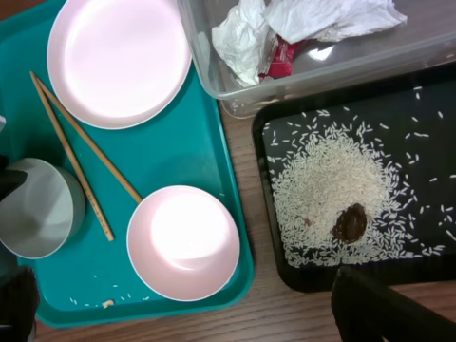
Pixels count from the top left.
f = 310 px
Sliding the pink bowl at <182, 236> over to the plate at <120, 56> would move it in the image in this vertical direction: up.
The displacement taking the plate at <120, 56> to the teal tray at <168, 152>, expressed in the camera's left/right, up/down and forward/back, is 0.060 metres right, 0.117 metres down and 0.010 metres back.
